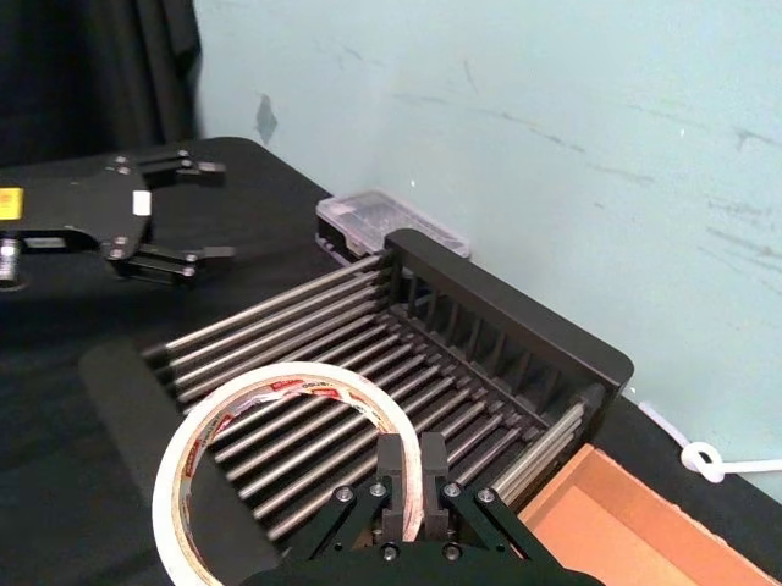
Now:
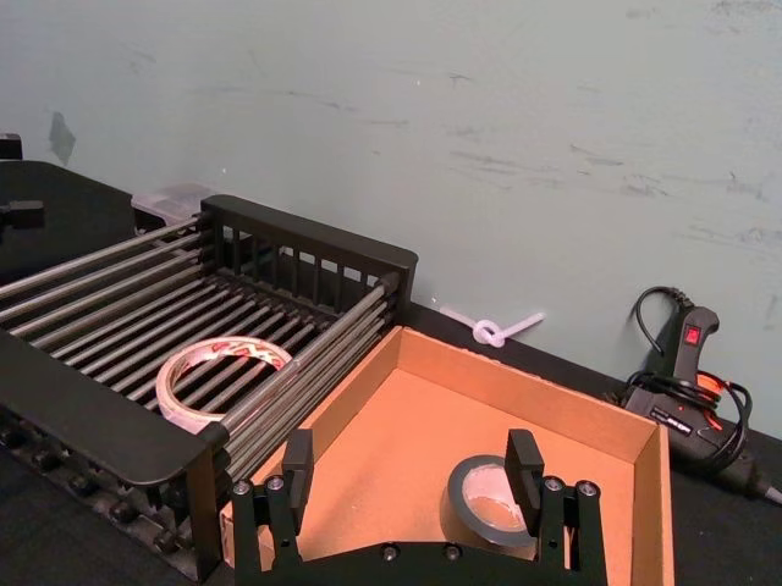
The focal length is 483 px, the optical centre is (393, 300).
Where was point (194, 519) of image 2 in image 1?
out of view
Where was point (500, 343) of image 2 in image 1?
[717, 478]
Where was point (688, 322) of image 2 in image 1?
out of view
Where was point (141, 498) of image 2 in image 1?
out of view
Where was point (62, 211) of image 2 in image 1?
[256, 202]
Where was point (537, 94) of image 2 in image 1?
out of view
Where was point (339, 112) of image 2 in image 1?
[560, 149]
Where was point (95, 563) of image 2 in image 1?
out of view
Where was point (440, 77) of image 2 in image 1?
[719, 130]
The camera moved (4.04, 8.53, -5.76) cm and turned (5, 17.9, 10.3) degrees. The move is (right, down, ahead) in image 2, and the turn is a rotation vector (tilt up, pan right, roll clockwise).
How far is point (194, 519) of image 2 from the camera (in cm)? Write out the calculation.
Match in image 1: out of view, so can't triangulate
Estimated depth ≈ 21.1 cm
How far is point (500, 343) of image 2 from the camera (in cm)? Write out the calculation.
Match in image 1: (717, 478)
Lens distortion: small
Without the rotation = (717, 478) rotated by (-5, -17.9, -10.3) degrees = (563, 455)
Disparity in y = 455 − 343 = 112 px
Pixels from centre = 455 − 300 = 155 px
Depth = (focal length × move down − pixels from centre × move ahead) / disparity = (483 × 8.53 − 155 × (-5.76)) / 112 = (4119.99 − (-892.8)) / 112 = 5012.79 / 112 = 44.8 cm
